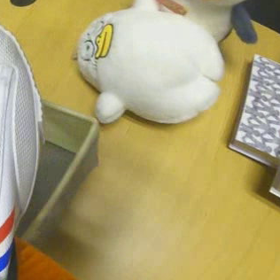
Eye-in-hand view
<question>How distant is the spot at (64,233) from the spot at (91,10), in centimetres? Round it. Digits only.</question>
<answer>43</answer>
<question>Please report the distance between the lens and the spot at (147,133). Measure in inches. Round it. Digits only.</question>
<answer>16</answer>
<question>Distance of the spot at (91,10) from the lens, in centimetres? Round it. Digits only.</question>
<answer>48</answer>
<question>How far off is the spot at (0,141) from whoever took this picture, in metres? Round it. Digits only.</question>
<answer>0.10</answer>
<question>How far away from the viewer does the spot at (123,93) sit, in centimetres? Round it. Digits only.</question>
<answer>34</answer>
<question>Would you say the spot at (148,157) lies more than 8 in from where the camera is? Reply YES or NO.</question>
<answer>YES</answer>
